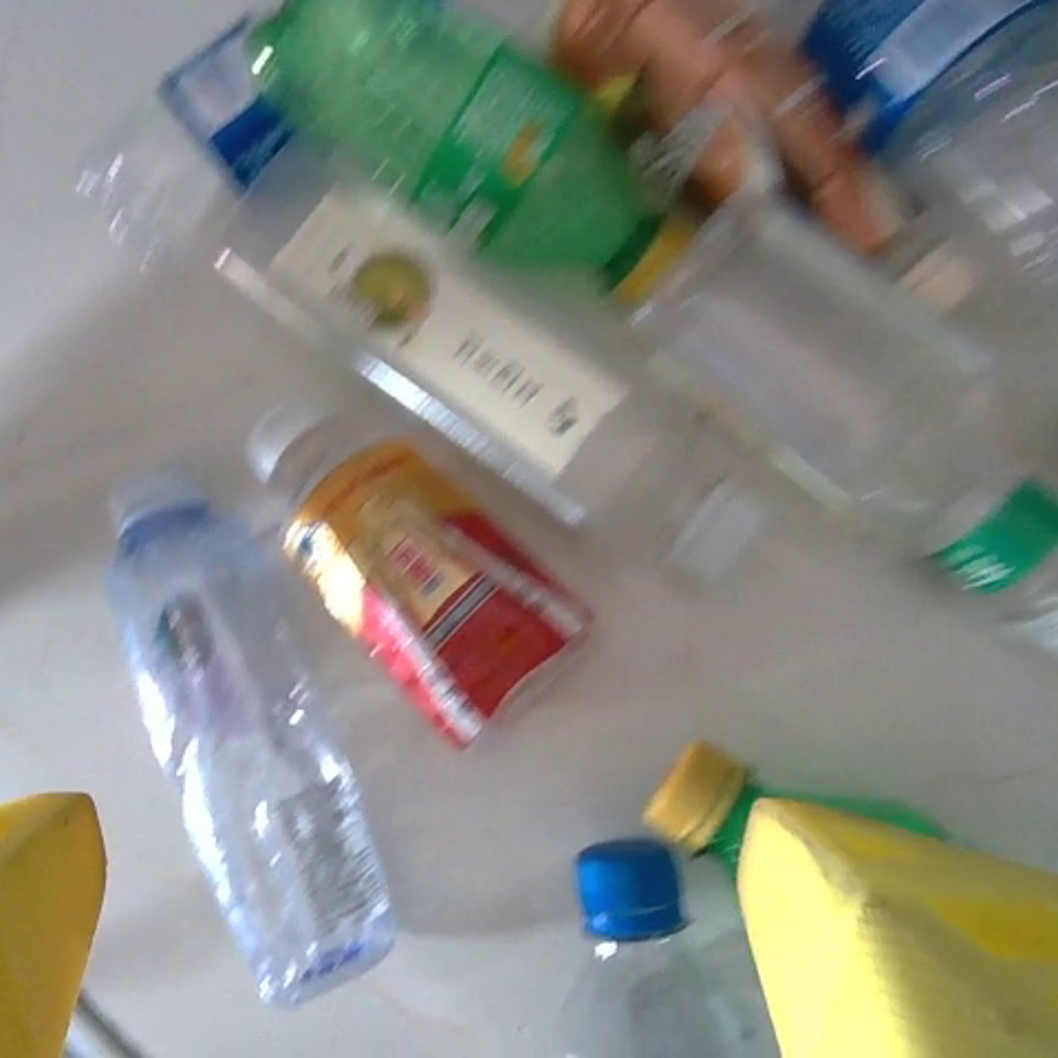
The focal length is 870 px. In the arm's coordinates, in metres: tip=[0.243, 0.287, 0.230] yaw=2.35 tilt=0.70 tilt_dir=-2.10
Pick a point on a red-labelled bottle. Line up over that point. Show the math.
Red-labelled bottle: at (437, 585)
Spot straight below the gripper: (555, 752)
Gap right in the picture ~ -0.030 m
Gap up in the picture ~ 0.051 m
Picture right, in the arm's axes = (cos(yaw), sin(yaw)) = (cos(2.35), sin(2.35)) = (-0.703, 0.711)
Picture up, in the arm's axes = (-sin(yaw), cos(yaw)) = (-0.711, -0.703)
Move = gap right * picture right + gap up * picture up = -0.030 * (-0.703, 0.711) + 0.051 * (-0.711, -0.703) = (-0.015, -0.057) m
Target = tip + move = (0.243, 0.287) + (-0.015, -0.057) = (0.228, 0.230) m
Length of the move = sqrt((-0.015)**2 + (-0.057)**2) = 0.059 m
Lined up to begin with (within 0.02 m)? 0.059 >= 0.02, so no
